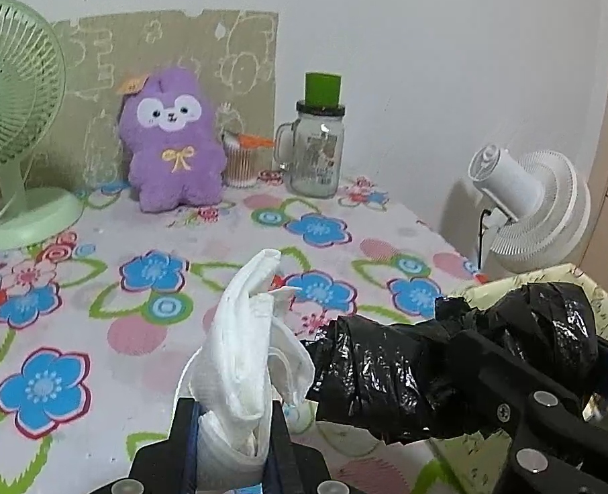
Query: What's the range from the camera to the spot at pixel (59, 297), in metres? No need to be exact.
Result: Approximately 0.36 m.
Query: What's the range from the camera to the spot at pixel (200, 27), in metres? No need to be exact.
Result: Approximately 0.57 m.
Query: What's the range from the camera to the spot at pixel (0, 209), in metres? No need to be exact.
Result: Approximately 0.46 m.
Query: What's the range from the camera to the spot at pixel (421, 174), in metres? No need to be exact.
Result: Approximately 0.88 m.
